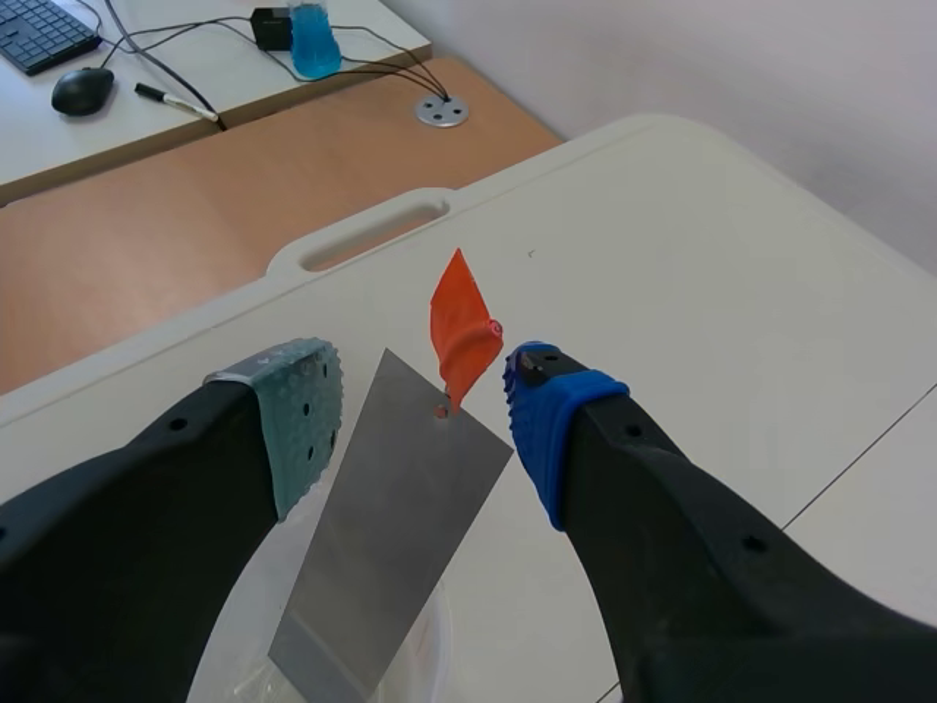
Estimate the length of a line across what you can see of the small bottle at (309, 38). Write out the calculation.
True size ≈ 5.8 cm
Opposite edges: (292, 40), (334, 37)
Size in pixels = sqrt((334 - 292)^2 + (40 - 37)^2) = 42 px
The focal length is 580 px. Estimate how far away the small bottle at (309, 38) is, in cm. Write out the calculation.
Depth = focal length * true size / size in pixels = 580 * 5.8 / 42 = 80.1 cm
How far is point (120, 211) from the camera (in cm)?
67.2
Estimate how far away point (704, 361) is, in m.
0.320
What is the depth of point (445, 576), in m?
0.251
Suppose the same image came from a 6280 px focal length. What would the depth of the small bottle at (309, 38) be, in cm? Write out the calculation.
Depth = focal length * true size / size in pixels = 6280 * 5.8 / 42 = 867.2 cm
